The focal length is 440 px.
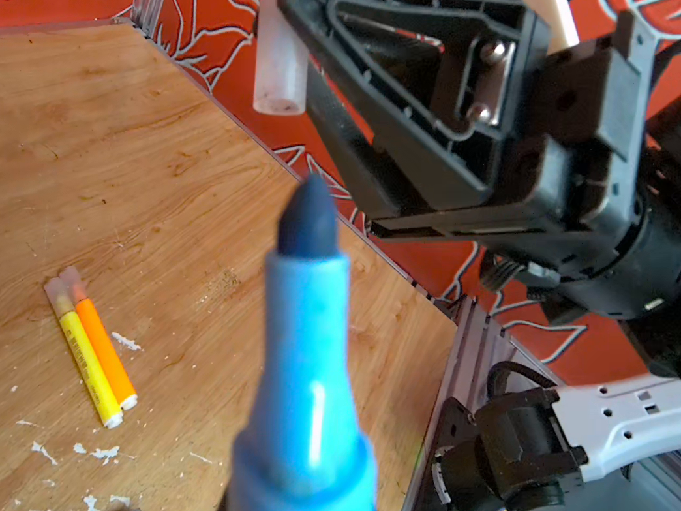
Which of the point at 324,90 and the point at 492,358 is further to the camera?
the point at 492,358

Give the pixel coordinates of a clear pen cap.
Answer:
(280, 53)

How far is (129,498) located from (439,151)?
13.11 inches

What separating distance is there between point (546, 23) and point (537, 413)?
0.346 m

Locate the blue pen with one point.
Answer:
(304, 427)

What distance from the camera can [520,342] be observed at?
2.513 feet

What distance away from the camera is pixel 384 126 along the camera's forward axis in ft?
0.436

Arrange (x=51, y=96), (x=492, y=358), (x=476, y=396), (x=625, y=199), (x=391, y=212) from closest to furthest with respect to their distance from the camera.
(x=625, y=199), (x=391, y=212), (x=51, y=96), (x=476, y=396), (x=492, y=358)

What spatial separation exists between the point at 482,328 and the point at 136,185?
0.549 metres

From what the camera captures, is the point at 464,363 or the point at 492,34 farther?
the point at 464,363

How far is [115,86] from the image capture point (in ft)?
1.887

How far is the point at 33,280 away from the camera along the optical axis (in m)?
0.366

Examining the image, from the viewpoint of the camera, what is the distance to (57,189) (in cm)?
43.0

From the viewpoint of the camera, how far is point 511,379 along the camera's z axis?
669mm

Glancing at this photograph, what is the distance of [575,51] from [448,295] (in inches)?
25.69

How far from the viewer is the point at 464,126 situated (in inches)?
5.32

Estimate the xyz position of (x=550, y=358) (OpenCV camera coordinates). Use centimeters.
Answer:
(32.8, 15.1, 76.1)

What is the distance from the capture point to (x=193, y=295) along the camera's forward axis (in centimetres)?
45.5

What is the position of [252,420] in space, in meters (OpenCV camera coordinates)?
(-0.012, 0.021, 0.061)
